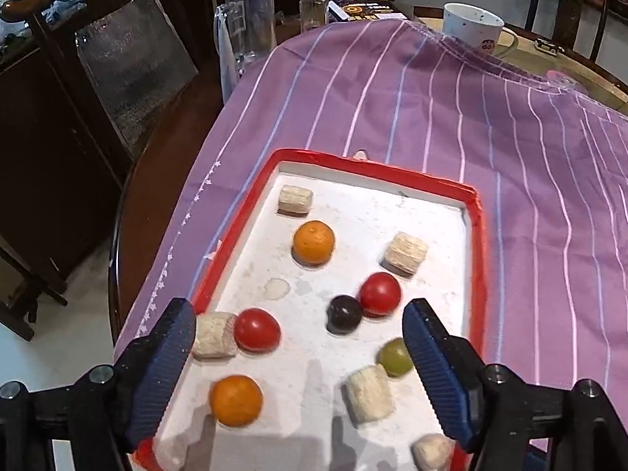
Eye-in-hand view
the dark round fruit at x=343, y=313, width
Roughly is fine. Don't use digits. One inch
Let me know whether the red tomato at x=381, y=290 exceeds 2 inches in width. No
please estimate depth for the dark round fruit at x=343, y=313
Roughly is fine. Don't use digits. Nine inches
